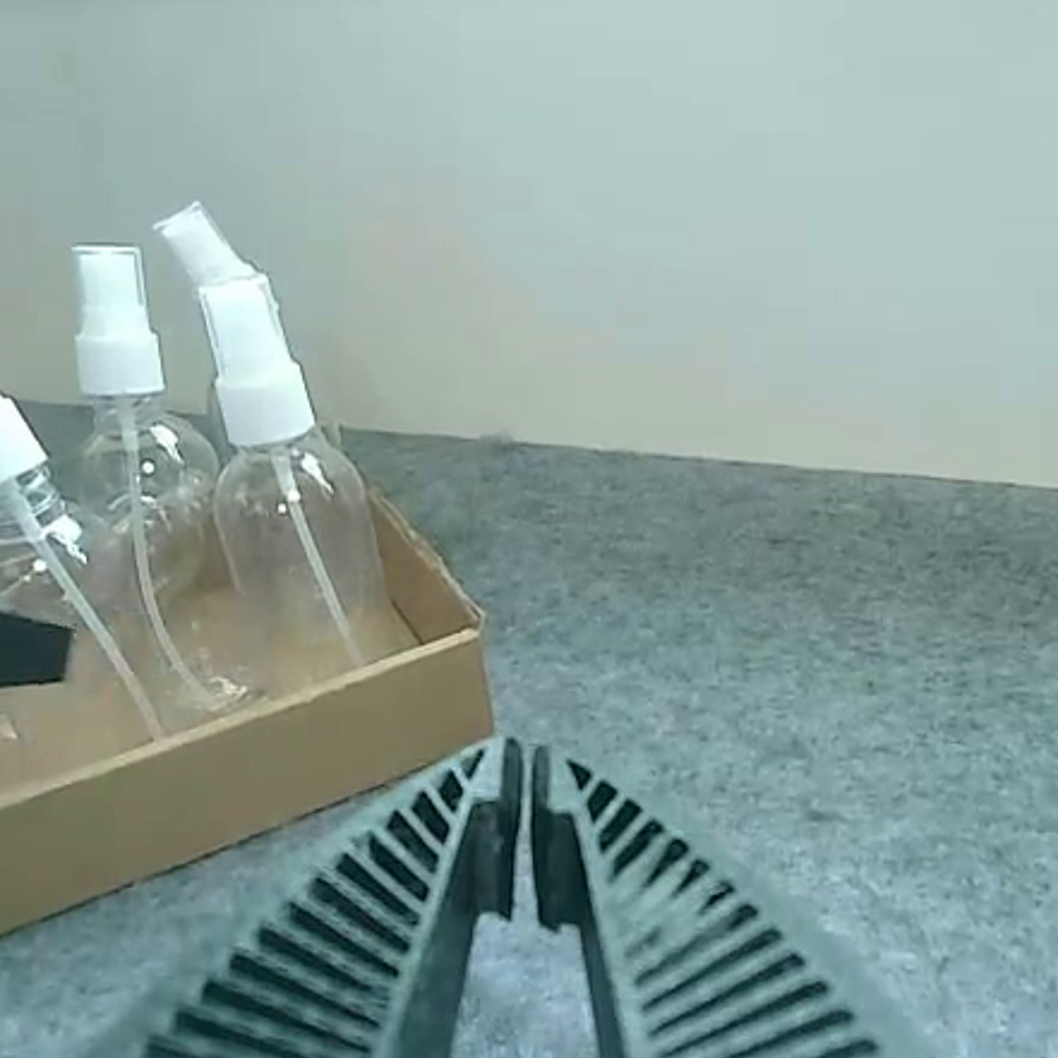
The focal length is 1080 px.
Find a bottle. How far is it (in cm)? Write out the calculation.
Location: (291, 502)
Opposite edges: (217, 498), (343, 458)
Apparent span = √((343 − 217)² + (498 − 458)²) = 132 px
True span ≈ 3.6 cm
Distance = focal length × true span / apparent span = 1080 × 3.6 / 132 = 29.5 cm
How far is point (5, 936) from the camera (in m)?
0.280
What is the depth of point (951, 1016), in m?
0.239
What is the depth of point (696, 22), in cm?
40.1
